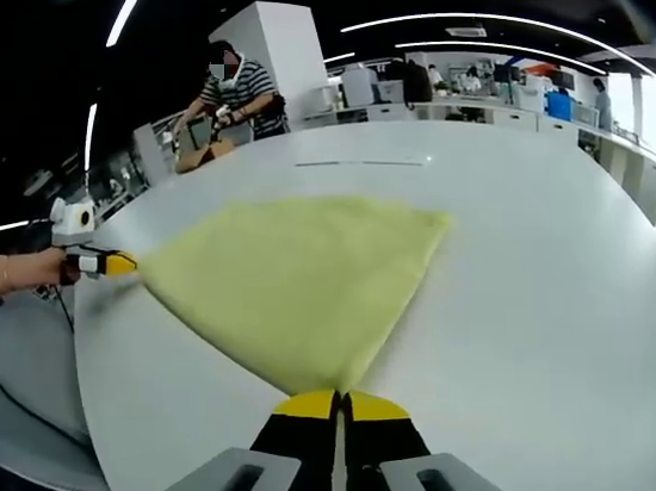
Question: Which of the striped shirt at pixel (242, 89) and the surface at (520, 166) is at the front, depth-wise?
Answer: surface at (520, 166)

Question: What's the range from the camera to the surface at (317, 86)? (Unit: inches) Just the number.
Answer: 111.3

Question: Please report the distance between the lens and the surface at (214, 180). (Unit: inches) Just the number.
Answer: 28.1

Question: So how far away from us is the surface at (248, 197) in this picture? (Unit: inches) Just the number.
Answer: 17.8

Question: How much extra distance from the camera does the surface at (143, 135) have compared with the surface at (431, 137)? (Unit: inches) Just the number.
Answer: 150.4

